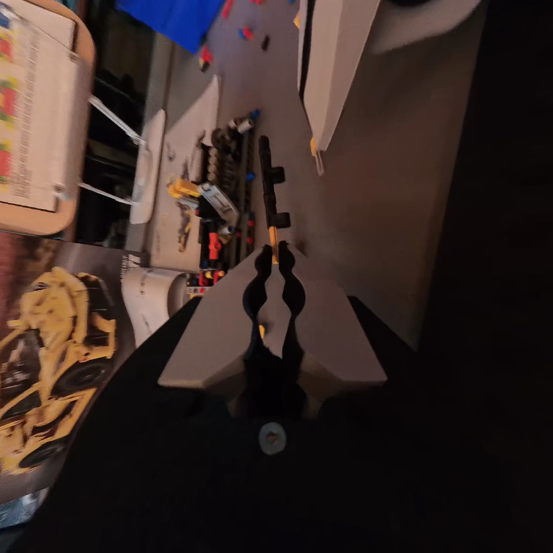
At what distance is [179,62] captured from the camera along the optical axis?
41.8 cm

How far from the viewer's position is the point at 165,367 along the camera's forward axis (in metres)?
0.068

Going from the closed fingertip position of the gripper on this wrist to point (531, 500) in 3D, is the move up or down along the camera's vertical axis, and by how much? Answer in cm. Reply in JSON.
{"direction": "down", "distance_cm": 8.5}

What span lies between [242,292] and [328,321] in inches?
1.46

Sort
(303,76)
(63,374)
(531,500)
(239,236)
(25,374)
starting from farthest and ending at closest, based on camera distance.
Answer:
(63,374)
(25,374)
(239,236)
(303,76)
(531,500)

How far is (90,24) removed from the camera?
130.7cm

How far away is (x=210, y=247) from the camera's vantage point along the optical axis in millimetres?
208

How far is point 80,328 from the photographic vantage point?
1.239 ft

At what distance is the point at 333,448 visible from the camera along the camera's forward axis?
4.8 cm

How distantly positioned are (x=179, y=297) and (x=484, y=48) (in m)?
0.300

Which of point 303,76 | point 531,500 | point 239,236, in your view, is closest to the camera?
point 531,500

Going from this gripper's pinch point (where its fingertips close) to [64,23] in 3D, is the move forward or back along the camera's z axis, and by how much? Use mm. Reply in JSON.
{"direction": "forward", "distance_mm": 188}

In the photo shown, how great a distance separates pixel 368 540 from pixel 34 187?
1.730 feet

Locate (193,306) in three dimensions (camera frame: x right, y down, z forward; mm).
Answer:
(-32, 12, 91)

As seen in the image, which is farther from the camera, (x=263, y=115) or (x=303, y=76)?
(x=263, y=115)

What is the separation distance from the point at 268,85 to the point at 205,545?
0.966 ft

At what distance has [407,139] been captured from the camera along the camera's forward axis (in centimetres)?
12.9

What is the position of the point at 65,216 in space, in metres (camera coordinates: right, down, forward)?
(-0.339, -0.097, 0.373)

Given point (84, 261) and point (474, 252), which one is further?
point (84, 261)

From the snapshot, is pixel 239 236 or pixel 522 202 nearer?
pixel 522 202

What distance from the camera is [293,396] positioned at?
16.6cm

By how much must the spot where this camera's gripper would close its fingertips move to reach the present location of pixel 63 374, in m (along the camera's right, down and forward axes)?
(-0.335, 0.168, 0.212)

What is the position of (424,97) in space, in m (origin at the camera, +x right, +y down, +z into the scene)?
(0.080, -0.096, 0.125)

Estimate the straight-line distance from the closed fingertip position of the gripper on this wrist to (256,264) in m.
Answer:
0.036

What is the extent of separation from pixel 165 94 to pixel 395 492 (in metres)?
0.629

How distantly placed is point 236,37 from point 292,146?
0.206 m

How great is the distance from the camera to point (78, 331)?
0.376m
